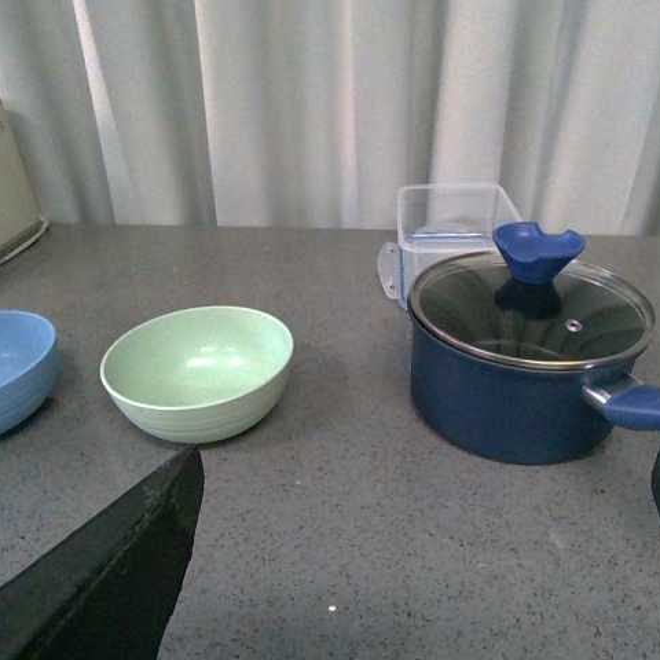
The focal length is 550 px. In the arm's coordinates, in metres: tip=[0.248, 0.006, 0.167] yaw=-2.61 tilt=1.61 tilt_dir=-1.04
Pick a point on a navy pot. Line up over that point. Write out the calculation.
Navy pot: at (531, 370)
Going straight down, the gripper lands: below the image
Error right in the image ≈ 0.082 m
Error up in the image ≈ 0.198 m
Image right, in the arm's axes = (cos(yaw), sin(yaw)) = (cos(-2.61), sin(-2.61)) = (-0.862, -0.507)
Image up, in the arm's axes = (-sin(yaw), cos(yaw)) = (0.507, -0.862)
Move = error right · image right + error up · image up = 0.082 · (-0.862, -0.507) + 0.198 · (0.507, -0.862) = (0.030, -0.212) m
New position = tip + move = (0.248, 0.006) + (0.030, -0.212) = (0.278, -0.206) m
Length of the move = √(0.030² + (-0.212)²) = 0.214 m
Lined up before the move (within 0.02 m)? 0.214 ≥ 0.02, so no
